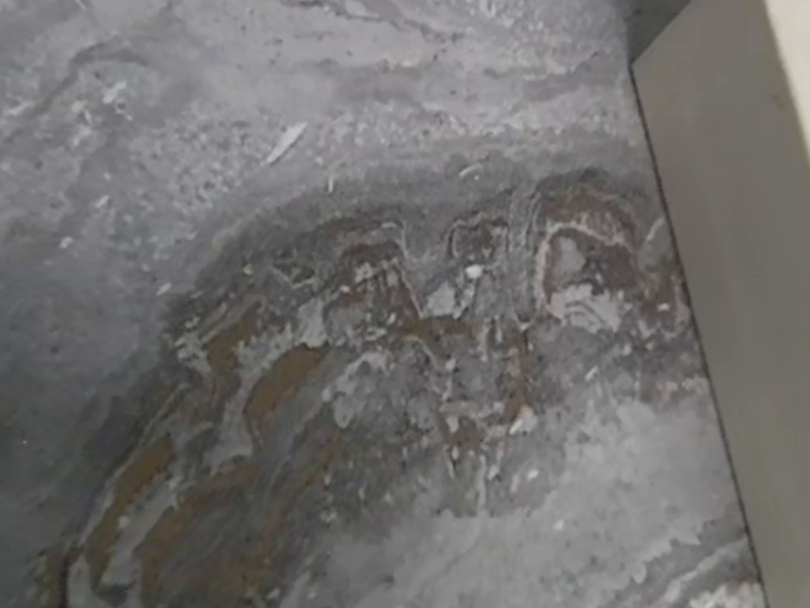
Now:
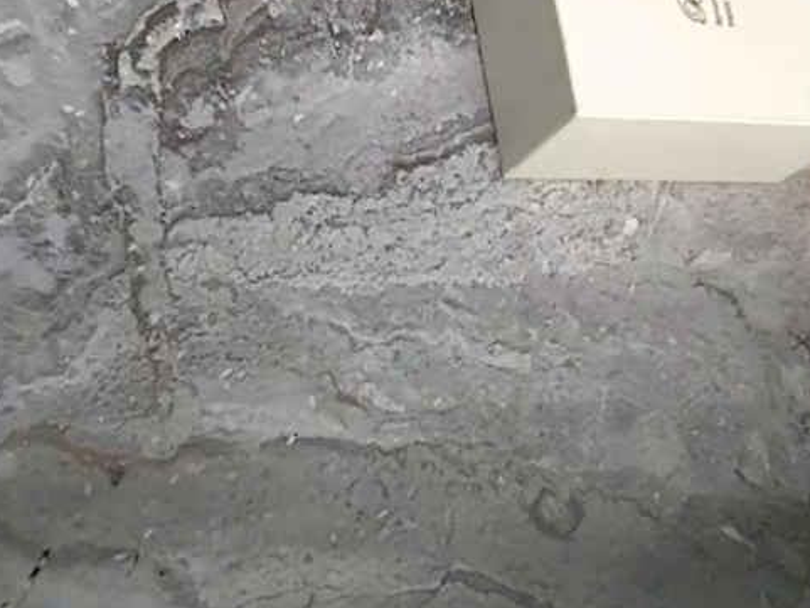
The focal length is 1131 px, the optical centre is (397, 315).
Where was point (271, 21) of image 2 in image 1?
[340, 435]
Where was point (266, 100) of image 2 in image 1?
[335, 595]
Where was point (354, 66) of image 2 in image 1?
[487, 490]
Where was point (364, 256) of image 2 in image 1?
out of view
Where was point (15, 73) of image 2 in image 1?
out of view
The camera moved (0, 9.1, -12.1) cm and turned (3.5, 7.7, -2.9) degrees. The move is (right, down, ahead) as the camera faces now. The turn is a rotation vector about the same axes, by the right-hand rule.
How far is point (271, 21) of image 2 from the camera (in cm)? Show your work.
Same point in image 1: (340, 435)
Lens distortion: small, but non-square pixels can throw off triangulation
Depth ≈ 27.5 cm
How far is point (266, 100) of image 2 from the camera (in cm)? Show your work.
Same point in image 1: (335, 595)
Lens distortion: small, but non-square pixels can throw off triangulation
Depth ≈ 26.8 cm
